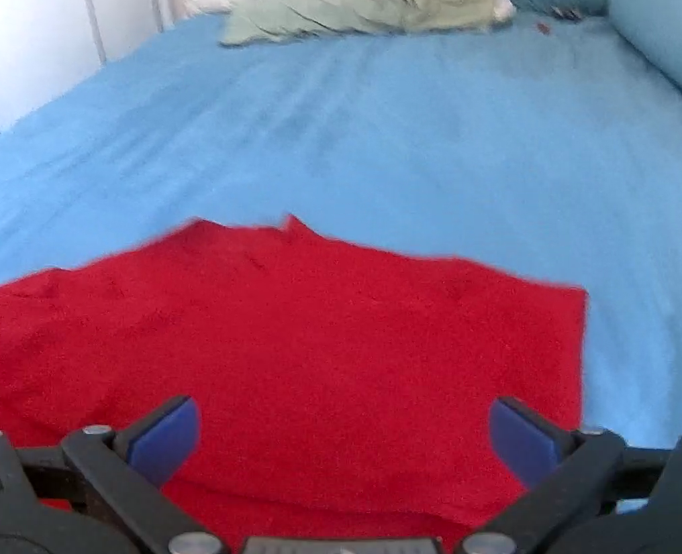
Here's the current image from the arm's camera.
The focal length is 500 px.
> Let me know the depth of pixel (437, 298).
About 30.0 cm
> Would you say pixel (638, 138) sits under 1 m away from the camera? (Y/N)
Y
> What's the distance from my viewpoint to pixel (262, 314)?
About 30.3 cm
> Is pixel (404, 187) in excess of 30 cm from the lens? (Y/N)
Y
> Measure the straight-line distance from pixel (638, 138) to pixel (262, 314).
About 43.8 cm
